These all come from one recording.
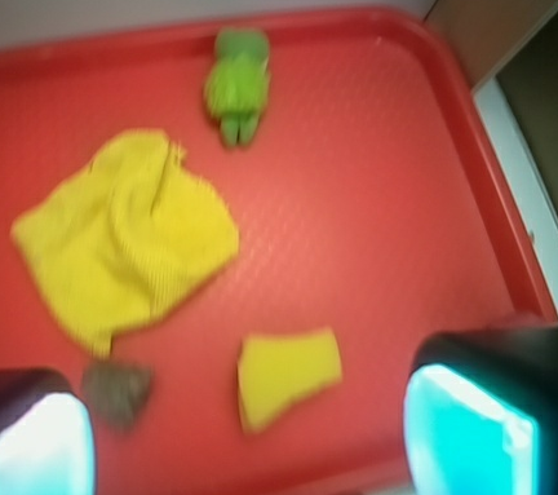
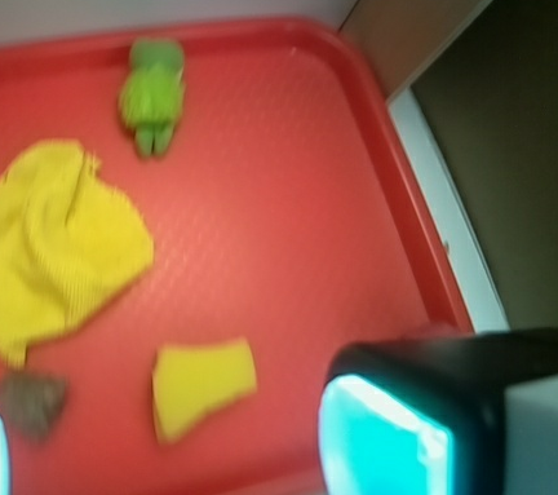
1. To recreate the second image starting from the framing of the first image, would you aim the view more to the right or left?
Right
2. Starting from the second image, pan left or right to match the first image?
Left
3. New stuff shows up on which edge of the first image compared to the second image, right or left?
Left
